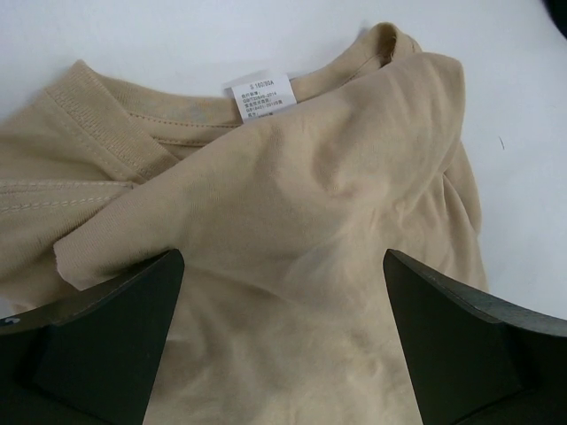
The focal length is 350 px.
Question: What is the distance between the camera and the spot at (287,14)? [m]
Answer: 0.193

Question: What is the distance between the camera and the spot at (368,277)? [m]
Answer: 0.180

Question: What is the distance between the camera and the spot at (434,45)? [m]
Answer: 0.269

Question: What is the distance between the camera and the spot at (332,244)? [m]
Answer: 0.161

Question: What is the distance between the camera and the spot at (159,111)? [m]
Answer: 0.147

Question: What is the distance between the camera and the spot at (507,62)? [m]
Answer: 0.327

